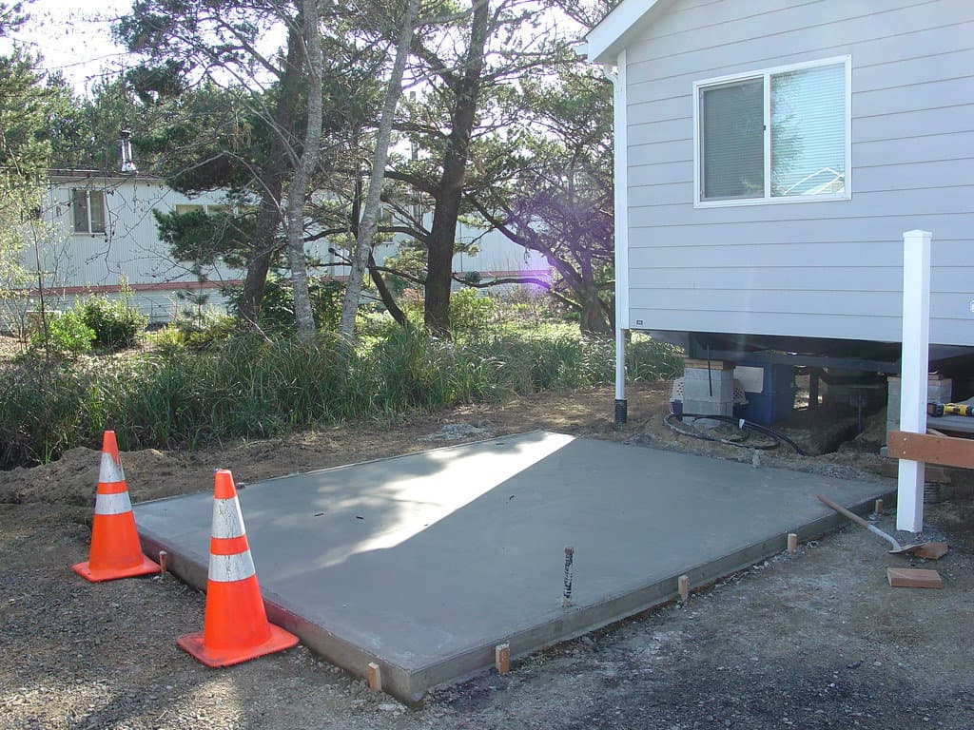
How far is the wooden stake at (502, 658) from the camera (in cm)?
359.0
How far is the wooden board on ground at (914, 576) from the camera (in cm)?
453.9
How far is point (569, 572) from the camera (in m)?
4.051
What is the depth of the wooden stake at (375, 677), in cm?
344.1
